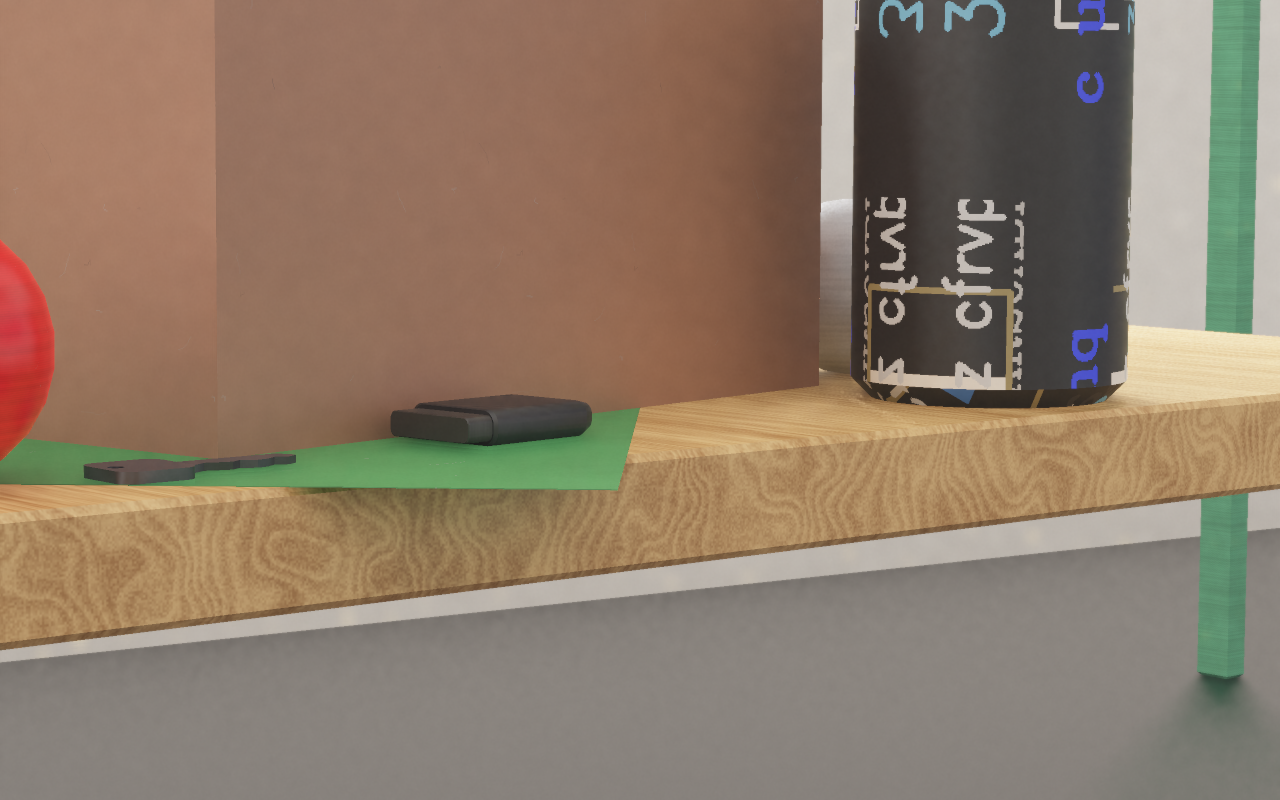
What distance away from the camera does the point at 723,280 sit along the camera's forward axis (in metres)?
0.931

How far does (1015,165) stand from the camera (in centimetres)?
89.5

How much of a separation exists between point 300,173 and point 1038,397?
241 millimetres

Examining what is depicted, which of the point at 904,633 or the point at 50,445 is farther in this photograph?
the point at 904,633

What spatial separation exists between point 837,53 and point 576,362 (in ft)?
13.076

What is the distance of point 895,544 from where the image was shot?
496.5 centimetres

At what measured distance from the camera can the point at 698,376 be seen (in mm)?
924

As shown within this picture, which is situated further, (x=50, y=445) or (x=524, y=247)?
(x=524, y=247)

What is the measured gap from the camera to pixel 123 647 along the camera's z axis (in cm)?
420.6

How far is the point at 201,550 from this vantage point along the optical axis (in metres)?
0.703

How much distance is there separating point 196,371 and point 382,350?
6.0cm

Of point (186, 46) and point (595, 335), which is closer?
point (186, 46)

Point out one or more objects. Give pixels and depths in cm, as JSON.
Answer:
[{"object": "plug", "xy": [493, 420], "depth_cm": 79.8}]

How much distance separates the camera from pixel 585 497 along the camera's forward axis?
77.6 cm

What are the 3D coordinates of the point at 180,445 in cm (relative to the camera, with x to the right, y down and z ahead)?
(-11.5, 1.1, 77.7)

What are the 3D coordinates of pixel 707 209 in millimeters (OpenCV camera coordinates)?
(20, -56, 922)

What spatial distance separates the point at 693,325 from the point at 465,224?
0.352 feet

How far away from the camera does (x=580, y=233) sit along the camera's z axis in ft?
2.873
